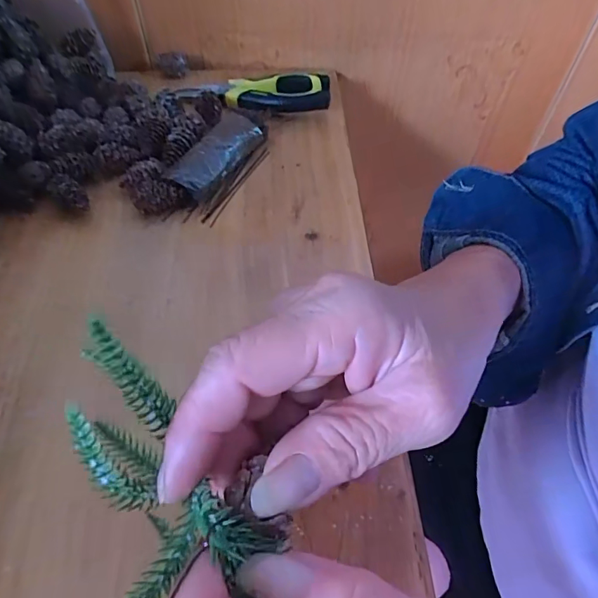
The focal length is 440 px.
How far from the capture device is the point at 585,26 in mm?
438

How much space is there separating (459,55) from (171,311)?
404 millimetres

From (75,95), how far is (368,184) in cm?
38.9

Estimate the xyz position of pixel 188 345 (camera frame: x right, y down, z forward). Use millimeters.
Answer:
(-68, 28, 272)

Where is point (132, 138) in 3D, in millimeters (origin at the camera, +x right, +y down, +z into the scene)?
(-137, -132, 364)

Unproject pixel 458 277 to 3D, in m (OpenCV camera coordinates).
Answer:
(0.071, -0.010, 0.198)

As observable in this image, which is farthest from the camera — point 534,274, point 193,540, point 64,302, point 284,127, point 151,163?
point 284,127

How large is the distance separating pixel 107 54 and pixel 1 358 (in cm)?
32.5

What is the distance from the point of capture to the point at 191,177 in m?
0.33

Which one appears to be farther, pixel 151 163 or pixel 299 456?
pixel 151 163

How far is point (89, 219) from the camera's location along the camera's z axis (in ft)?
1.10

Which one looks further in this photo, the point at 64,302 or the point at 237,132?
the point at 237,132

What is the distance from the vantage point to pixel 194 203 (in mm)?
338

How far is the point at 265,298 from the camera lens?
0.946 ft

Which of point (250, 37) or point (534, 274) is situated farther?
point (250, 37)

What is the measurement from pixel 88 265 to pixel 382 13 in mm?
362

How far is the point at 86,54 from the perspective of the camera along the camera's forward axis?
0.41 meters

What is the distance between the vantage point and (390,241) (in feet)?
2.30

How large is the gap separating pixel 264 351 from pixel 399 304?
48 mm

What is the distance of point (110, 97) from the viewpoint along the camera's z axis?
1.278 ft

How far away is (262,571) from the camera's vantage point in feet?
0.37

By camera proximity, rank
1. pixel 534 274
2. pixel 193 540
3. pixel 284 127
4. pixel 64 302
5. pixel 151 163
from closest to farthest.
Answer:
pixel 193 540
pixel 534 274
pixel 64 302
pixel 151 163
pixel 284 127

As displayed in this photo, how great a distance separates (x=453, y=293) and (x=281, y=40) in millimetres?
364
